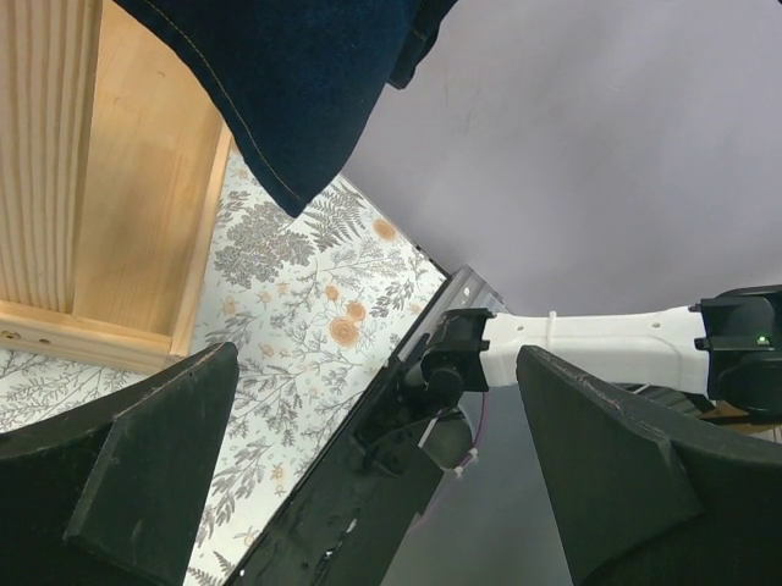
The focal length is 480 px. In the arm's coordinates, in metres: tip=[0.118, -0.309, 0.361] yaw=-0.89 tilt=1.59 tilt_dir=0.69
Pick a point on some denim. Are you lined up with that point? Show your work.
Denim: pixel (295, 73)
Going straight down, the gripper lands at: (138, 559)
Error right in the picture ≈ -0.043 m (measured in the arm's xy plane; from this camera angle, the point appears right of the landing spot)
Error up in the picture ≈ 0.174 m
Picture right, in the arm's axes = (cos(yaw), sin(yaw)) = (cos(-0.89), sin(-0.89)) = (0.629, -0.777)
Picture up, in the arm's axes = (-sin(yaw), cos(yaw)) = (0.777, 0.629)
Move = error right · picture right + error up · picture up = -0.043 · (0.629, -0.777) + 0.174 · (0.777, 0.629) = (0.108, 0.143) m
New position = tip + move = (0.118, -0.309) + (0.108, 0.143) = (0.226, -0.166) m
Distance to move = √(0.108² + 0.143²) = 0.179 m
Lined up (within 0.02 m)? 0.179 ≥ 0.02, so no
